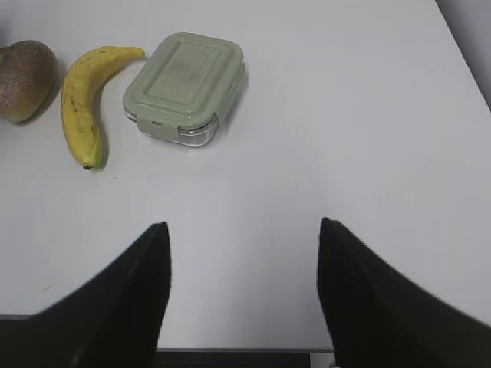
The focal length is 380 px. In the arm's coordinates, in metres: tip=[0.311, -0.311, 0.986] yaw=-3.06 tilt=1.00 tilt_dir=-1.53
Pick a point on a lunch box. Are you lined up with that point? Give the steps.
Lunch box: at (186, 87)
Going straight down, the gripper lands at: (219, 350)
Error right in the picture ≈ -0.043 m
Error up in the picture ≈ 0.248 m
Picture right, in the arm's axes = (cos(yaw), sin(yaw)) = (cos(-3.06), sin(-3.06)) = (-0.997, -0.082)
Picture up, in the arm's axes = (-sin(yaw), cos(yaw)) = (0.082, -0.997)
Move = error right × picture right + error up × picture up = -0.043 × (-0.997, -0.082) + 0.248 × (0.082, -0.997) = (0.063, -0.244) m
Target = tip + move = (0.311, -0.311) + (0.063, -0.244) = (0.374, -0.555) m
Distance to move = √(0.063² + (-0.244)²) = 0.252 m
Lined up (within 0.02 m)? 0.252 ≥ 0.02, so no
